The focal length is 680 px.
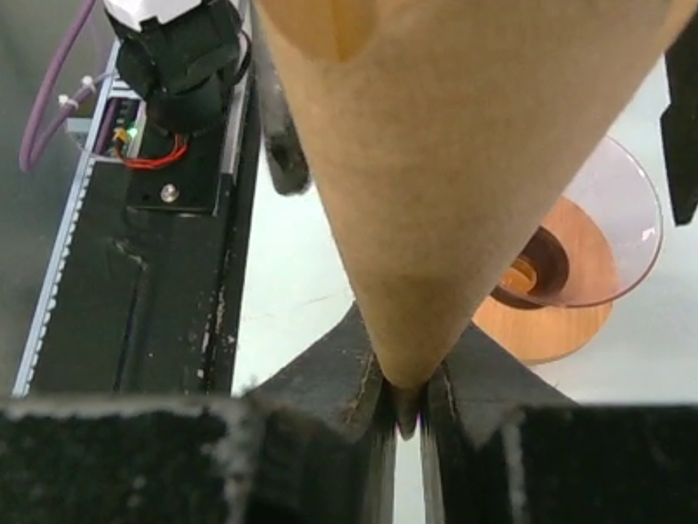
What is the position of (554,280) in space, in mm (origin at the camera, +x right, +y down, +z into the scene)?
(126, 11, 408)

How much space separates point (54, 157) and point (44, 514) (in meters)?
0.622

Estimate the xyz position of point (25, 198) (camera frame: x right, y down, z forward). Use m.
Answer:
(-0.266, -0.053, 0.580)

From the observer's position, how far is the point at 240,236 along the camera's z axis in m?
0.571

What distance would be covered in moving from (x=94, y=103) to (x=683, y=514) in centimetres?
66.4

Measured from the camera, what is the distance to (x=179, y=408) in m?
0.037

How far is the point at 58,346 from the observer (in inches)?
20.53

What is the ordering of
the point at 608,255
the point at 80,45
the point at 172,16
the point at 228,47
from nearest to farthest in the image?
the point at 608,255
the point at 172,16
the point at 228,47
the point at 80,45

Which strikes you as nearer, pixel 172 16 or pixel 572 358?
pixel 172 16

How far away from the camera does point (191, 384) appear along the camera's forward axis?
1.678ft

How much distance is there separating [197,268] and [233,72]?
18.9 centimetres

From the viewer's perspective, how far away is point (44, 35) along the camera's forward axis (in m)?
0.663

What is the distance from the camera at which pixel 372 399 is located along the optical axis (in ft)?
0.278

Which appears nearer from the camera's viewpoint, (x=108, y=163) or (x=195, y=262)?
(x=195, y=262)

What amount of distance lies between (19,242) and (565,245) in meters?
0.421

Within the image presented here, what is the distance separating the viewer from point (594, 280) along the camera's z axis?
393 mm

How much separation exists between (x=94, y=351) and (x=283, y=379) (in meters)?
0.467

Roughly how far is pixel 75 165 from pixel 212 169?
117 millimetres

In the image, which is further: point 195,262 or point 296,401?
point 195,262

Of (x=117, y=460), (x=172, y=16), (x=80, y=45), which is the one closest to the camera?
(x=117, y=460)

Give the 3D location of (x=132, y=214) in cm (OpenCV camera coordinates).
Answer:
(-17.6, -4.0, 57.1)

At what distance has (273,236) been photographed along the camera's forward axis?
1.866ft

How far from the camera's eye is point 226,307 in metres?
0.542
